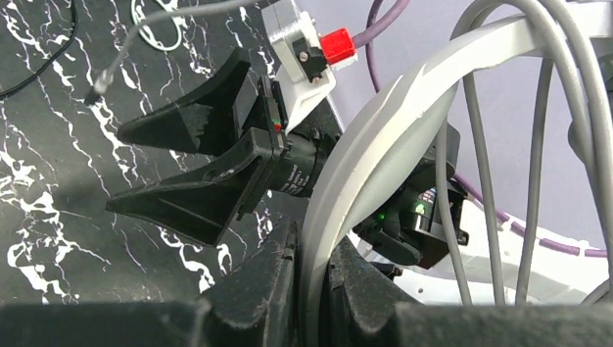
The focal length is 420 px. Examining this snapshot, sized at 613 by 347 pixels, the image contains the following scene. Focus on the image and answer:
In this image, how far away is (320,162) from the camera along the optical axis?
328 mm

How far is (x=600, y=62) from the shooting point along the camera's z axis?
11.1cm

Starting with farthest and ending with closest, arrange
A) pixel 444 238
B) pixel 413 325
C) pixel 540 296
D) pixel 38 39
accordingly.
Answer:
pixel 38 39, pixel 540 296, pixel 444 238, pixel 413 325

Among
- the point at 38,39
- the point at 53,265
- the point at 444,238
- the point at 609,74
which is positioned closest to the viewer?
the point at 609,74

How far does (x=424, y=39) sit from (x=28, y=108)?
55.5cm

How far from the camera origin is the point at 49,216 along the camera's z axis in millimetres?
416

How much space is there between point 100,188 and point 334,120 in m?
0.435

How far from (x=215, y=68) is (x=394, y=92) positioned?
21.14 inches

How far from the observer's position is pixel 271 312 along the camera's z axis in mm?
75

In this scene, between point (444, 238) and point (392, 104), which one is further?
point (444, 238)

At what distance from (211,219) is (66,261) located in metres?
0.211

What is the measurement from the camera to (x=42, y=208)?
0.414 m

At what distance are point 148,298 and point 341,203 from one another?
0.422m

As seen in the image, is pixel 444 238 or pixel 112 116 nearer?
pixel 444 238

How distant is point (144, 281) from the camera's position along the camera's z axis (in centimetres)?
46.7

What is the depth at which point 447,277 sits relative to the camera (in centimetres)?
49.9

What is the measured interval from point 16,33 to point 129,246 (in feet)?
0.805

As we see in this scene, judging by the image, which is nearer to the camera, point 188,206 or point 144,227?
point 188,206

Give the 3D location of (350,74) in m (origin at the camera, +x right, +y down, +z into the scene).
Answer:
(0.081, -0.183, 0.783)

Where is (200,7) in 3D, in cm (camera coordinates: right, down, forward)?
(-15.0, -23.5, 60.4)

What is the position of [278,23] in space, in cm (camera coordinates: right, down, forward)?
(-1.7, -9.2, 26.1)

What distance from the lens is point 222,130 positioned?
355 millimetres

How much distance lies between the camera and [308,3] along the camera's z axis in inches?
30.71
